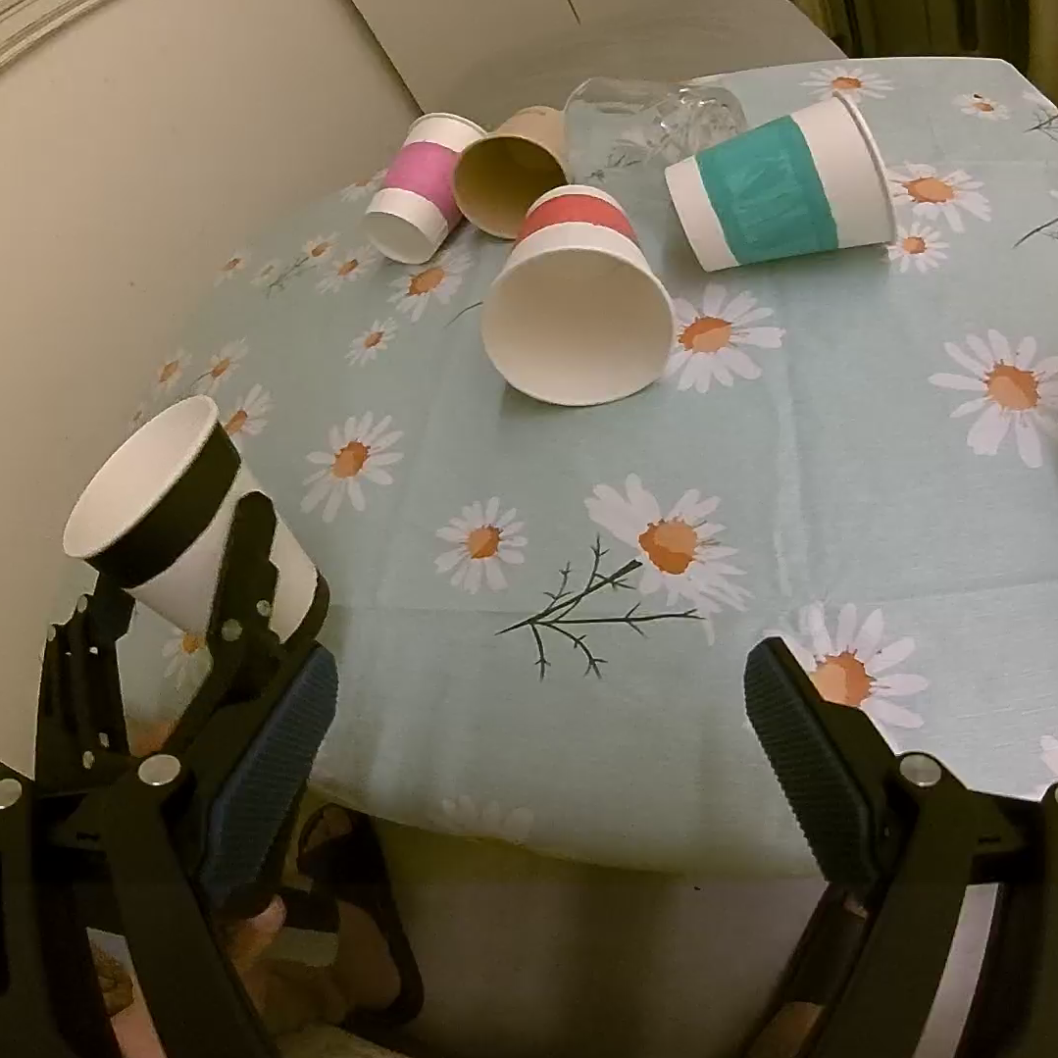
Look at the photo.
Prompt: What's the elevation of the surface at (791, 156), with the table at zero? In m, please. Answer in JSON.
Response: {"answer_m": 0.058}

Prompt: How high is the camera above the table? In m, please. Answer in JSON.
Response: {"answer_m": 0.185}

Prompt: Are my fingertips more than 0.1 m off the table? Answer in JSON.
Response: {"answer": false}

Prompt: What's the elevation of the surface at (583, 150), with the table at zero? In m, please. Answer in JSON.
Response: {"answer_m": 0.045}

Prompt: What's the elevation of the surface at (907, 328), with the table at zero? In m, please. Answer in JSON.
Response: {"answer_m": 0.000}

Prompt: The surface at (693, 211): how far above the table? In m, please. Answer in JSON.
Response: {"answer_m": 0.042}

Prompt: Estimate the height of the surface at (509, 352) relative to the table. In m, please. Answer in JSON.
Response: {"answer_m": 0.036}

